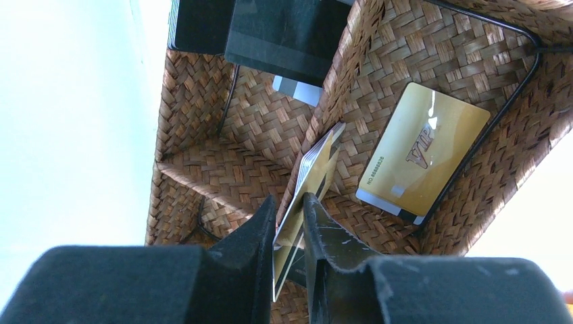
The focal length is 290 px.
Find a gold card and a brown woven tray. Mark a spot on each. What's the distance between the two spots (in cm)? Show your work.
Gold card: at (436, 124), depth ≈ 19.8 cm
Brown woven tray: at (411, 40), depth ≈ 18.8 cm
Gap across the image ≈ 5.7 cm
Depth gap = 19.8 − 18.8 = 1.0 cm
Distance = √(gap across the image² + depth gap²) = √(5.7² + 1.0²) = 5.8 cm
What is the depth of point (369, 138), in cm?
22.1
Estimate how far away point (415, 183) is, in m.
0.217
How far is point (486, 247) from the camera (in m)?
0.217
